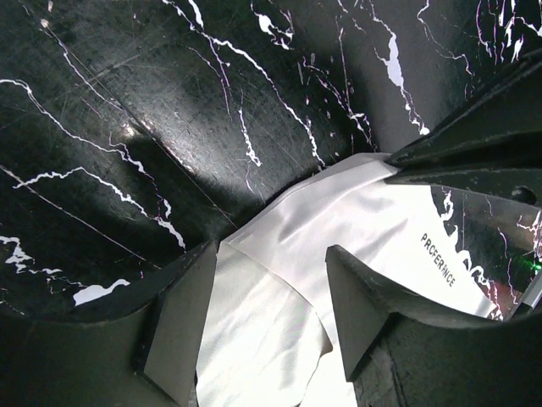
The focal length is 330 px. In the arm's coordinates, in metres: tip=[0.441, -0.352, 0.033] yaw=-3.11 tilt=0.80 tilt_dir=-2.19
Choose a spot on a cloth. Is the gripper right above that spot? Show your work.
Cloth: pixel (269, 352)
Where the gripper would land: (251, 239)
Gap right in the image ≈ 0.014 m
Gap up in the image ≈ -0.071 m
Image right, in the arm's axes = (cos(yaw), sin(yaw)) = (cos(-3.11), sin(-3.11)) = (-1.000, -0.032)
Image up, in the arm's axes = (-sin(yaw), cos(yaw)) = (0.032, -1.000)
Move = gap right · image right + gap up · image up = 0.014 · (-1.000, -0.032) + (-0.071) · (0.032, -1.000) = (-0.016, 0.071) m
New position = tip + move = (0.441, -0.352) + (-0.016, 0.071) = (0.425, -0.281) m
Length of the move = √((-0.016)² + 0.071²) = 0.073 m
Lined up (within 0.02 m)? 0.073 ≥ 0.02, so no
